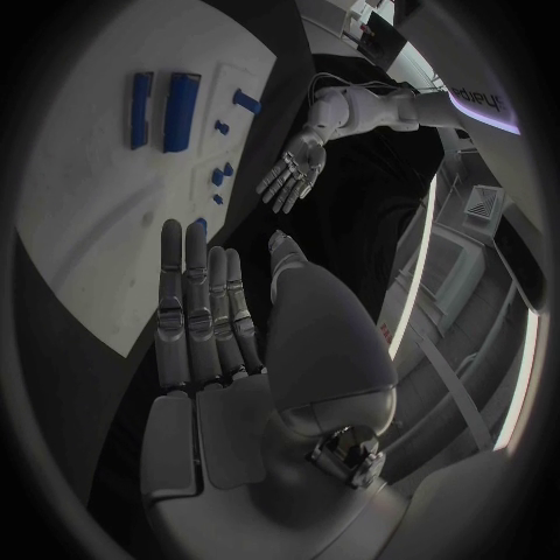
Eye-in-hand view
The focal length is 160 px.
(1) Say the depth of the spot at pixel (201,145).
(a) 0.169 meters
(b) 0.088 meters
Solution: (a) 0.169 meters
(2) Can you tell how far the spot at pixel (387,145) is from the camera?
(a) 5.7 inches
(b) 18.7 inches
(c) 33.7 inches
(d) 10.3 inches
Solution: (c) 33.7 inches
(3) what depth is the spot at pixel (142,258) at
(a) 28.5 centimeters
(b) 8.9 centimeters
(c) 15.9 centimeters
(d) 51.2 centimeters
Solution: (c) 15.9 centimeters
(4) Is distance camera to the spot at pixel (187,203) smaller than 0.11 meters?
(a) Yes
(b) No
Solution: (b) No
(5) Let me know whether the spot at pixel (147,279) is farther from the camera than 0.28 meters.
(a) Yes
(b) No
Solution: (b) No
